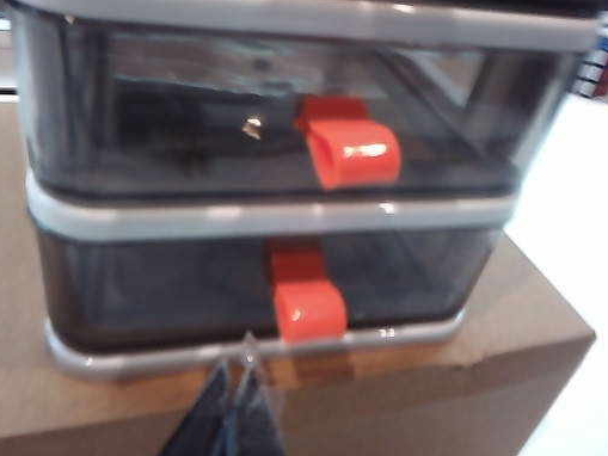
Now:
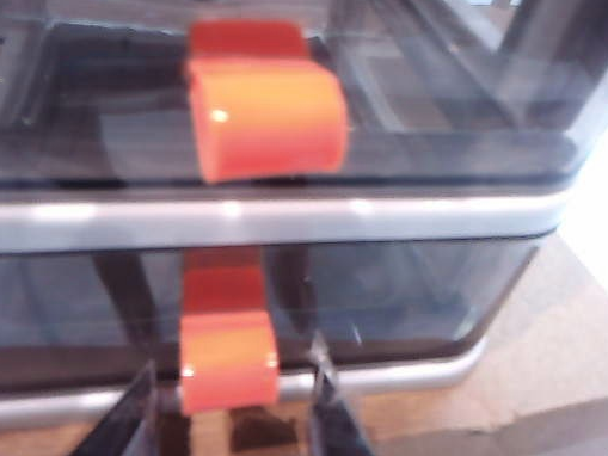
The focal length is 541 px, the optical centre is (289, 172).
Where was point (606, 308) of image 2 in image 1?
[542, 288]
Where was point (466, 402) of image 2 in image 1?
[454, 350]
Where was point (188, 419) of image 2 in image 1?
[269, 366]
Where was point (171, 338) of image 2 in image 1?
[262, 304]
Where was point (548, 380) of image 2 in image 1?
[507, 335]
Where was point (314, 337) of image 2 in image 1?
[352, 305]
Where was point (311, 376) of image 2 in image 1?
[349, 334]
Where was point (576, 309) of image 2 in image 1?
[522, 289]
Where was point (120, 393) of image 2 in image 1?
[224, 347]
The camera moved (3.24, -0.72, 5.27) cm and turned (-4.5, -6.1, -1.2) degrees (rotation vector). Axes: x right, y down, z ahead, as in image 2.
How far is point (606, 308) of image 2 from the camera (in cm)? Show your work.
Match in image 1: (542, 288)
Lens distortion: small
Corrected for the turn = (542, 288) rotated by (4.5, 6.1, 1.2) degrees = (610, 256)
Disparity in y = 256 - 308 = -52 px
Pixels from centre = 256 - 172 = 84 px
Depth = (focal length * move down - pixels from centre * move ahead) / disparity = (541 * (-0.72) - 84 * 5.27) / (-52) = (-389.52 - 442.68) / (-52) = -832.2 / (-52) = 16.0 cm
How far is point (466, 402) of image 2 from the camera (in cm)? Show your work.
Match in image 1: (454, 350)
Lens distortion: small
Corrected for the turn = (454, 350) rotated by (4.5, 6.1, 1.2) degrees = (511, 314)
Disparity in y = 314 - 402 = -88 px
Pixels from centre = 314 - 172 = 142 px
Depth = (focal length * move down - pixels from centre * move ahead) / disparity = (541 * (-0.72) - 142 * 5.27) / (-88) = (-389.52 - 748.34) / (-88) = -1137.86 / (-88) = 12.9 cm
